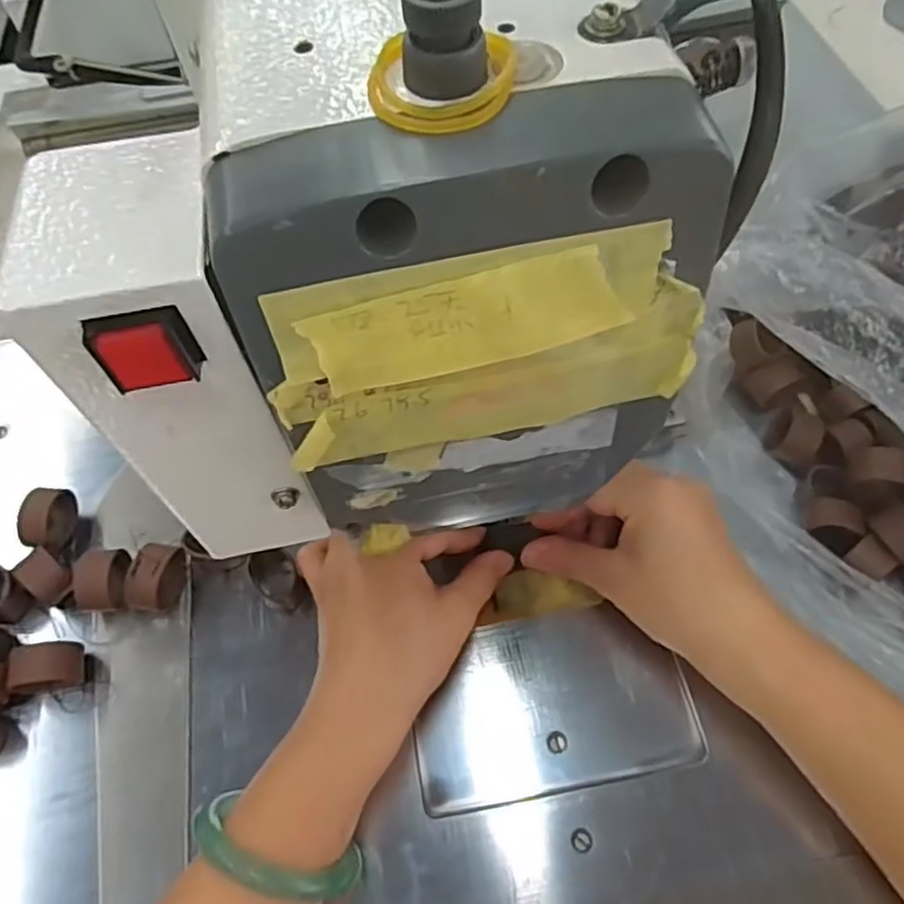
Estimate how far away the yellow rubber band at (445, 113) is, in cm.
14.2
